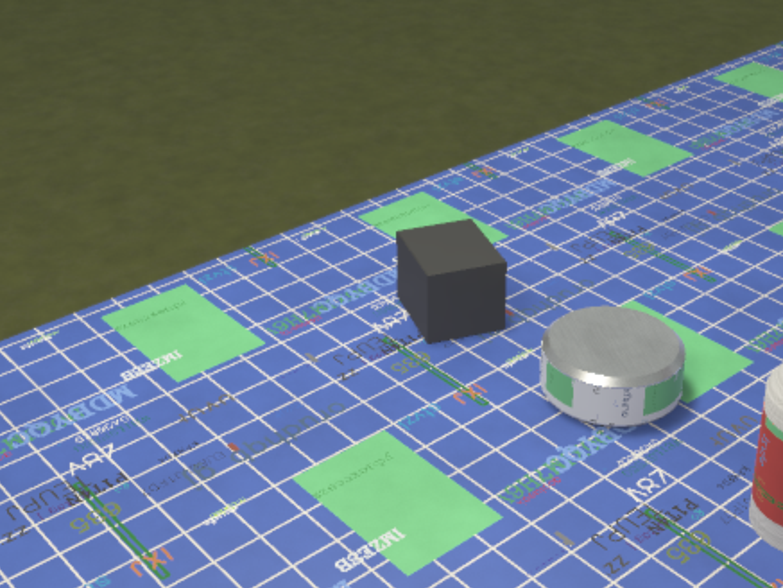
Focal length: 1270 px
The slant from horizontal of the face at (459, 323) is 90°.
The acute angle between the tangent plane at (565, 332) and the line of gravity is 90°.
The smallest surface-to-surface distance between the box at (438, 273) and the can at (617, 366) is 4.6 cm.
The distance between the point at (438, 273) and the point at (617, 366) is 13.0 cm.
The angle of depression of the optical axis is 31°.
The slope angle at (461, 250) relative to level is 0°.
